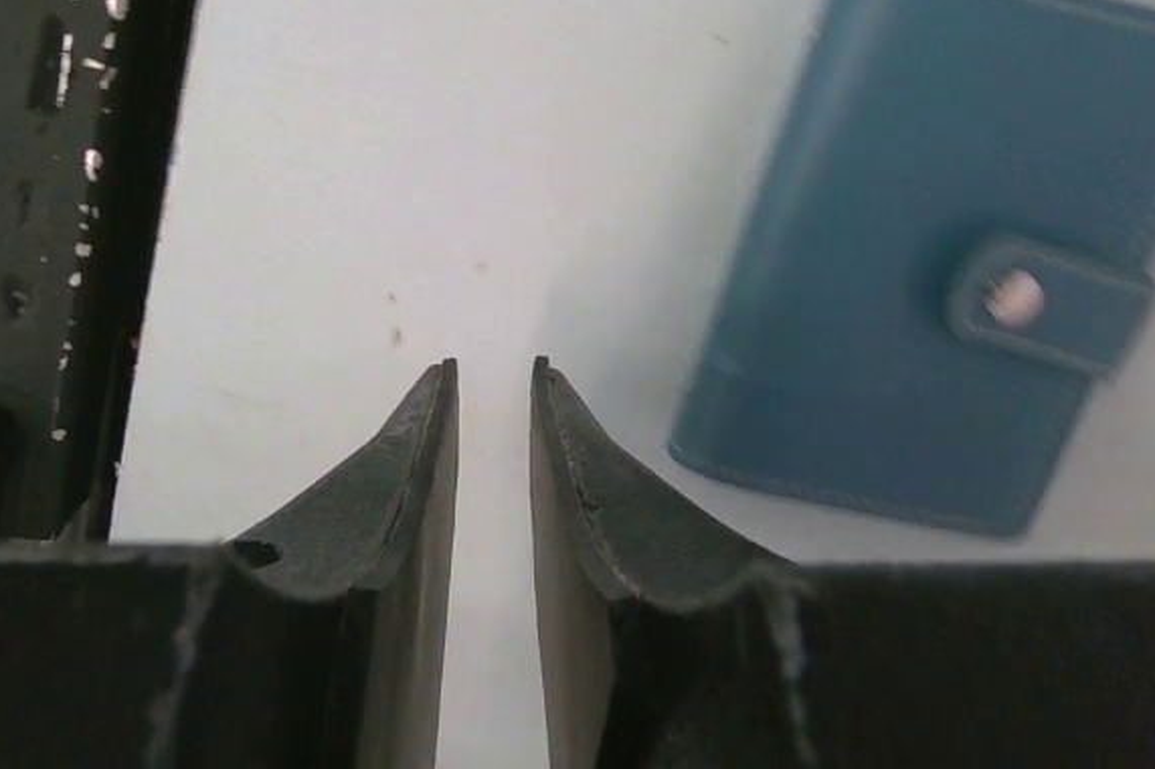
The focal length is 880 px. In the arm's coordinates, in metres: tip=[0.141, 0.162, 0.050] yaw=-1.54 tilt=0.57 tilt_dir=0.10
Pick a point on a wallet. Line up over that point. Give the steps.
Wallet: at (1002, 120)
Spot straight below the gripper: (500, 300)
Gap right in the picture: about 0.087 m
Gap up in the picture: about 0.042 m
Picture right, in the arm's axes = (cos(yaw), sin(yaw)) = (cos(-1.54), sin(-1.54)) = (0.031, -1.000)
Picture up, in the arm's axes = (-sin(yaw), cos(yaw)) = (1.000, 0.031)
Move = gap right * picture right + gap up * picture up = 0.087 * (0.031, -1.000) + 0.042 * (1.000, 0.031) = (0.045, -0.086) m
Goal = tip + move = (0.141, 0.162) + (0.045, -0.086) = (0.186, 0.076) m
Length of the move = sqrt(0.045^2 + (-0.086)^2) = 0.097 m
Already lined up (within 0.02 m)? 0.097 >= 0.02, so no
